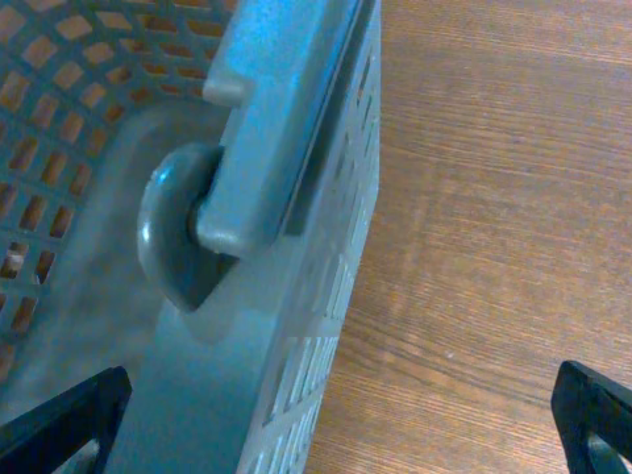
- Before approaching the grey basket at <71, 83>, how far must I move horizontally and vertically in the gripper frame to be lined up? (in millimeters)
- left: 210 millimeters, up: 36 millimeters
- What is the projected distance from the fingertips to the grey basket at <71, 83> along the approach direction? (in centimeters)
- 26.9 centimeters
